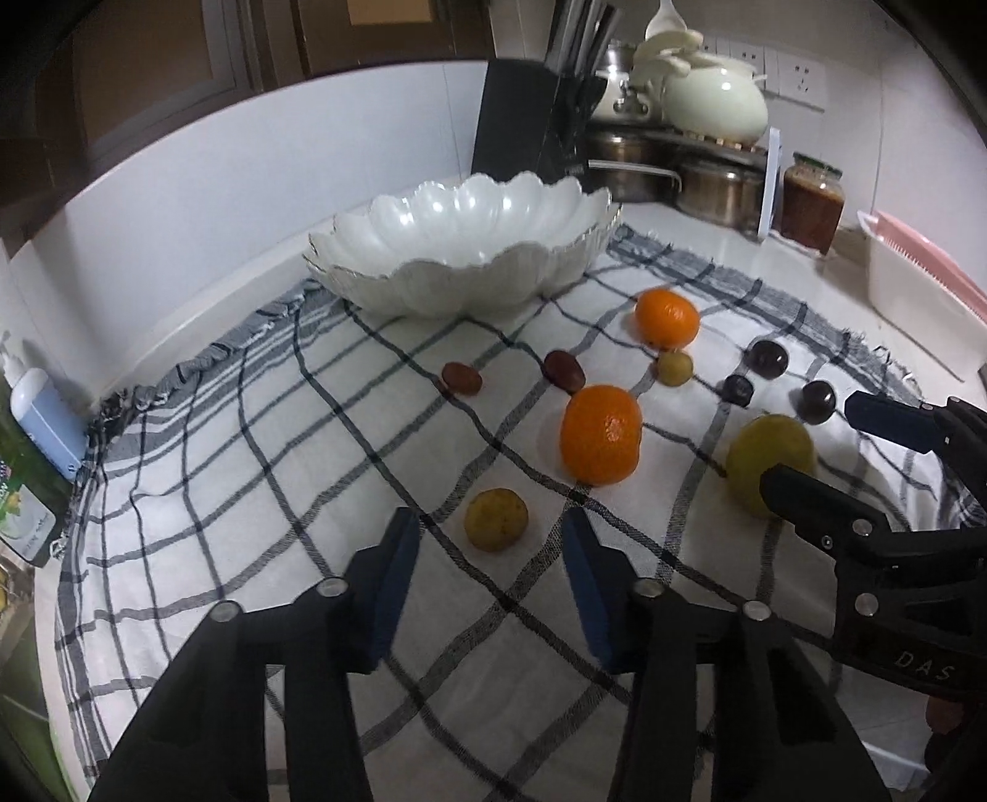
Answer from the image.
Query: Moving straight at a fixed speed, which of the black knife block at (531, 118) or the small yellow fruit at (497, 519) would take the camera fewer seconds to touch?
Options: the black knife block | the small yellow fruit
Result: the small yellow fruit
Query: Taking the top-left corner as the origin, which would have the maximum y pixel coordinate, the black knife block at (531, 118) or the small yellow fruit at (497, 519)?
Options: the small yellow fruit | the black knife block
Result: the small yellow fruit
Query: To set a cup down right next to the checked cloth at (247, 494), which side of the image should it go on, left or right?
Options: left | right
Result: left
